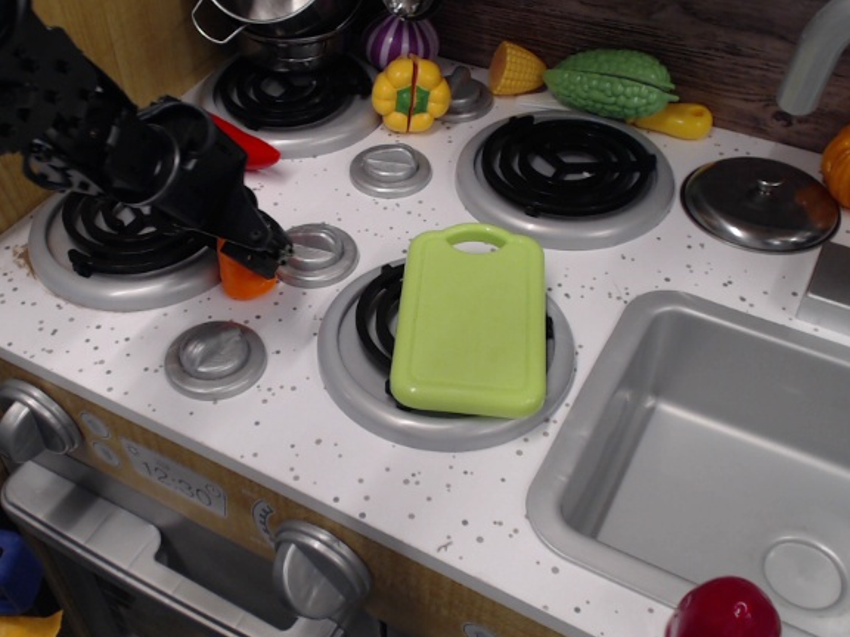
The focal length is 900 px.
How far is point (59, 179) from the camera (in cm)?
38.6
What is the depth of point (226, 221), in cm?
43.8
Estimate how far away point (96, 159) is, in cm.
37.3
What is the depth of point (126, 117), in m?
0.380
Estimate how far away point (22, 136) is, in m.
0.314
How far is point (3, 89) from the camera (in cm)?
29.3
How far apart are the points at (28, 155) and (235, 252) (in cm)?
11.9
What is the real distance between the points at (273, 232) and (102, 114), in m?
0.111
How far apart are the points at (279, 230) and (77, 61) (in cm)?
15.3
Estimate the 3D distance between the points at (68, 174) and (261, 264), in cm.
12.2
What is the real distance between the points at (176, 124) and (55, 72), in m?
0.092
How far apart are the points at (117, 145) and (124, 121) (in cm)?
1.0
